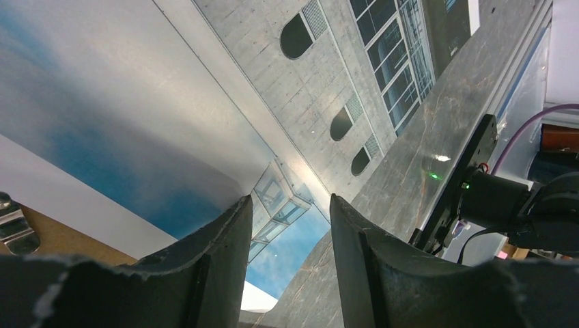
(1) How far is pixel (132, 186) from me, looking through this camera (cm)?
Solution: About 11.3cm.
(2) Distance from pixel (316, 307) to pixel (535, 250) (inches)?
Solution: Just about 10.6in.
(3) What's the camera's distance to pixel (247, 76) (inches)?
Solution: About 5.1in from the camera.
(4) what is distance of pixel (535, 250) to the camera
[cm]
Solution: Depth: 32.7cm.
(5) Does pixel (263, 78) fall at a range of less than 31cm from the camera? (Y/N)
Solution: Y.
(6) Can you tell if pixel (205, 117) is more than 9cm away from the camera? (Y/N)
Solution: Y.
